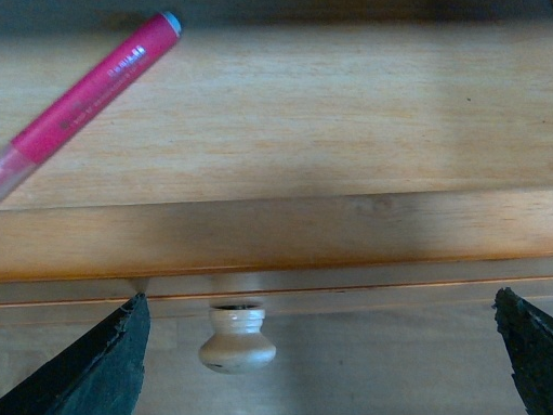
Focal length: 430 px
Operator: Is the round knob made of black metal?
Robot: No, it's pale and looks wooden.
Operator: Is the separation between the spot @ 291,235 and the camera under 200 mm? True or false?
Robot: true
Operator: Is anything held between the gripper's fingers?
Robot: No, the fingers are apart and don't appear to be holding anything.
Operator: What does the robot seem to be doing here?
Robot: Possibly reaching for a knob on wooden furniture.
